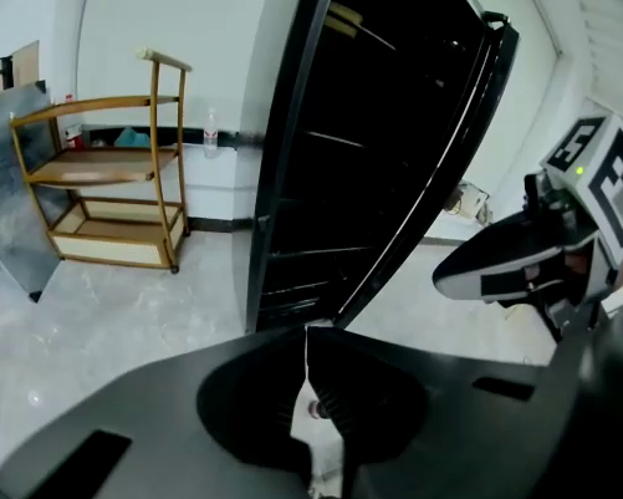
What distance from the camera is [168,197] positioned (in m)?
0.812

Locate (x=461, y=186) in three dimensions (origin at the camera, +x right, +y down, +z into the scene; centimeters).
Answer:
(138.0, -55.3, 140.1)

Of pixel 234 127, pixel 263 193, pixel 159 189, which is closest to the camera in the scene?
pixel 263 193

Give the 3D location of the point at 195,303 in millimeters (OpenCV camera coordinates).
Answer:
(-488, 235, 715)

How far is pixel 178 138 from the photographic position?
2.028 ft

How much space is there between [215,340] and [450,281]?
2.521 feet

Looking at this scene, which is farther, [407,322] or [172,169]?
[407,322]

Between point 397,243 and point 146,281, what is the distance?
1.021m

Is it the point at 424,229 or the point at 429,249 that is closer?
the point at 424,229

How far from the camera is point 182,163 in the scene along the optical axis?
0.691 m

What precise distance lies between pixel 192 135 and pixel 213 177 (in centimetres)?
35.7

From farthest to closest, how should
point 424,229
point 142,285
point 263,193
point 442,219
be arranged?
point 442,219 > point 142,285 > point 424,229 > point 263,193

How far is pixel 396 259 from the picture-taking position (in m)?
0.521

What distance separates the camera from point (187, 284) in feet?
2.481

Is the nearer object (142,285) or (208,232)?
(142,285)

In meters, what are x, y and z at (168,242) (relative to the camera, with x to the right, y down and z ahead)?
(-0.597, -0.022, 0.672)

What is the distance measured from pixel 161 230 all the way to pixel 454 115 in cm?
126.7

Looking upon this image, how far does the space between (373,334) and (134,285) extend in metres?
1.129

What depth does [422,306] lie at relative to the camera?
106.9cm

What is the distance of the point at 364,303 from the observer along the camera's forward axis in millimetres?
663

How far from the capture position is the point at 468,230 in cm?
170.5

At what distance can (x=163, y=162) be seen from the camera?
1.852 ft

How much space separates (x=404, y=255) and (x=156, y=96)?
84.9 centimetres
